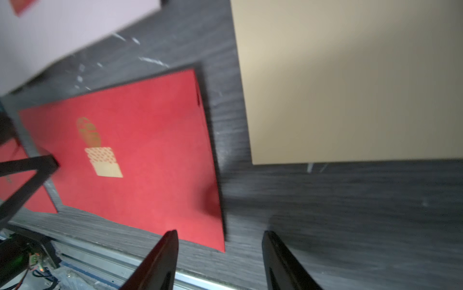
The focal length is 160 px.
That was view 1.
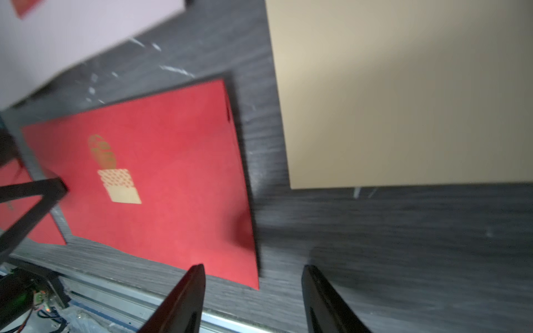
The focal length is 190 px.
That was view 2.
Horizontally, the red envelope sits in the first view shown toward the left.
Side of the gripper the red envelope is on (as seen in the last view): left
